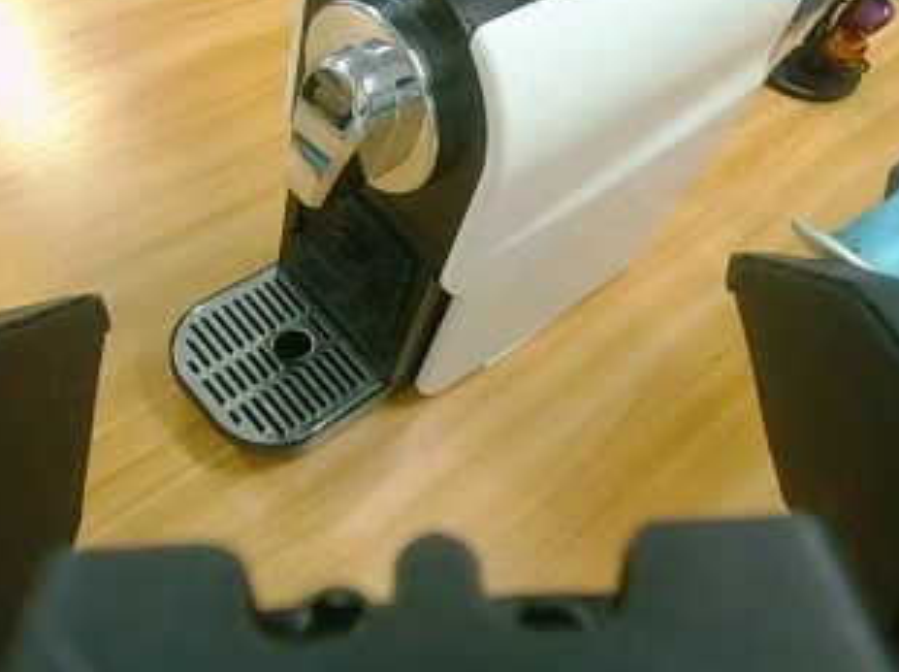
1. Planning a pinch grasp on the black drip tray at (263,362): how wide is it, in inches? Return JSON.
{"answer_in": 3.3}
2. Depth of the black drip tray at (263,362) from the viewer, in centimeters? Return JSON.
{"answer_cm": 39.3}
